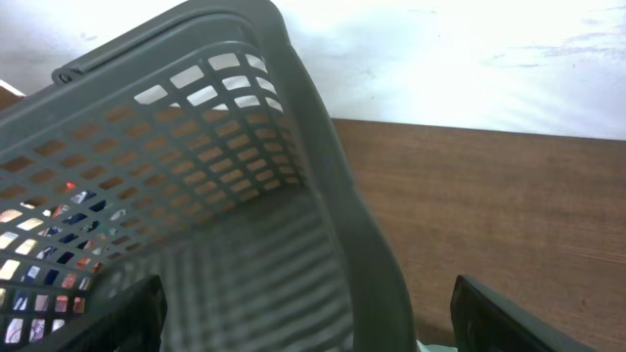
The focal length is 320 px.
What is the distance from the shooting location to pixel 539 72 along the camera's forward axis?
1.035 ft

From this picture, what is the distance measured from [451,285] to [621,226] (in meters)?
0.181

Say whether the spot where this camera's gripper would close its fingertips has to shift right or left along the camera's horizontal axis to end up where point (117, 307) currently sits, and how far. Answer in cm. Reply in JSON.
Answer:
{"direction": "left", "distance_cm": 4.4}

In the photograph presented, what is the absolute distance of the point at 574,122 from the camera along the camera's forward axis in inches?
14.17

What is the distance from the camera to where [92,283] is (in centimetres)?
44.5

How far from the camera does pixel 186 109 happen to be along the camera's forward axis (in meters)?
0.292

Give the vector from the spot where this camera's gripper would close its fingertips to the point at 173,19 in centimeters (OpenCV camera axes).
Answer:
(-10.0, -14.9, 13.6)

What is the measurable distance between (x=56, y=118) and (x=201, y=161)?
0.434 feet

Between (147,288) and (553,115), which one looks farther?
(553,115)

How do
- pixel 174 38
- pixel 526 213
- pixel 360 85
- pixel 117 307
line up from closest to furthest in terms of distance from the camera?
pixel 117 307 → pixel 174 38 → pixel 526 213 → pixel 360 85

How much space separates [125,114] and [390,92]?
0.304m

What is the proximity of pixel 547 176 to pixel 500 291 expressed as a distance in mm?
149

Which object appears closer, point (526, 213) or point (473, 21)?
point (473, 21)

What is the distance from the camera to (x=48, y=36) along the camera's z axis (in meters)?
0.552

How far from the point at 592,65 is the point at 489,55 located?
0.286ft

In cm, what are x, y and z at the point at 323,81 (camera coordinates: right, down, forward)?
(1.8, -12.8, 43.5)

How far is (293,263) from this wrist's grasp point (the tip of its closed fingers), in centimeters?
29.3

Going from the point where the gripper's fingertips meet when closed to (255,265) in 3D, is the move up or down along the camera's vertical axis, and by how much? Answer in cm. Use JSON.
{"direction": "down", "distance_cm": 7.7}

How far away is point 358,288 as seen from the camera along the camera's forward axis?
0.360ft

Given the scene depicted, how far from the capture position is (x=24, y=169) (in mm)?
295

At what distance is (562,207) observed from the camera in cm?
35.0

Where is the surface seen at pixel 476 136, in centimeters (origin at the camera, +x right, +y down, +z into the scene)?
(22.1, -5.1, 41.9)

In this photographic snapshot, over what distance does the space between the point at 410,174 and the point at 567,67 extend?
195 millimetres

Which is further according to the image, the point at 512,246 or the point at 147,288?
the point at 512,246

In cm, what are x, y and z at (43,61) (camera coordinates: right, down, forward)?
(-54.9, -23.5, 64.7)

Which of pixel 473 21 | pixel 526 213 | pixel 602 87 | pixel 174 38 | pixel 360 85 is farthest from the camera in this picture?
pixel 360 85

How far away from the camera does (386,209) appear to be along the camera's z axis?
0.410m
